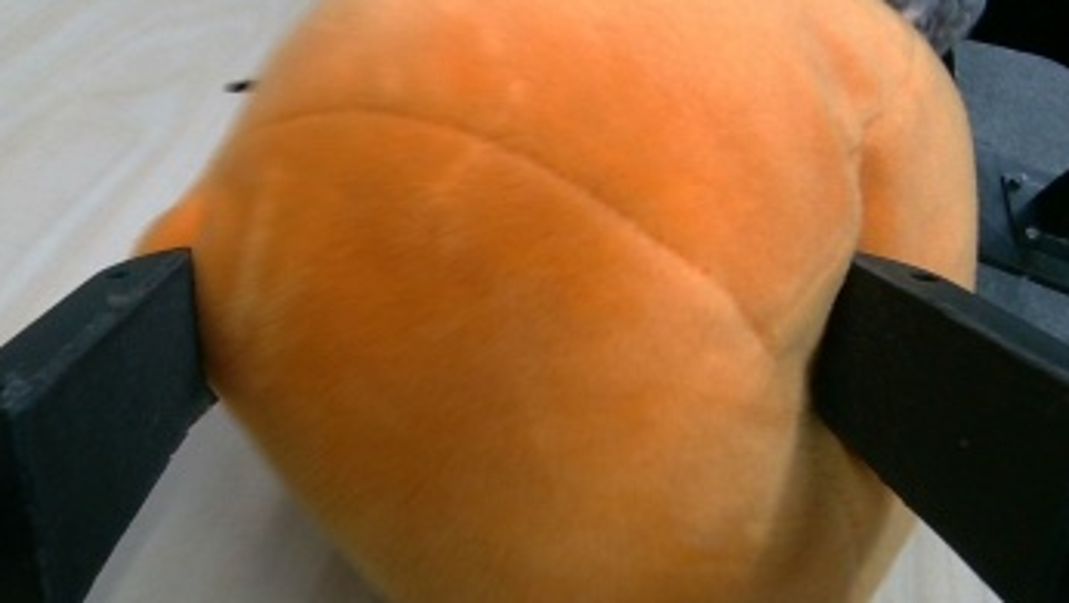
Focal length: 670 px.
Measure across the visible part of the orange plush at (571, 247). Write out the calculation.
Real span ≈ 12.5 cm
Edges: (140, 247), (974, 247)
Span in the image = 974 − 140 = 834 px
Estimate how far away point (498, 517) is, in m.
0.078
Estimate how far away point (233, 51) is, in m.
0.213
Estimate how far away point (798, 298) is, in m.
0.080
